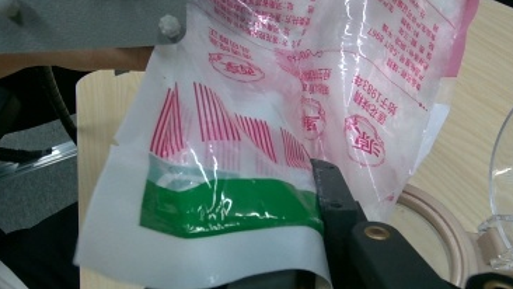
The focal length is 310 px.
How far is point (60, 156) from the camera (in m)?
1.327
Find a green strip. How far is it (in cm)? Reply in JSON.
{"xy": [229, 205], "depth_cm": 7.4}
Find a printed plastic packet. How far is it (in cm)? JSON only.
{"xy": [212, 143], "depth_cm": 8.0}
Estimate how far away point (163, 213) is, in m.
0.068
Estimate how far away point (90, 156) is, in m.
0.330
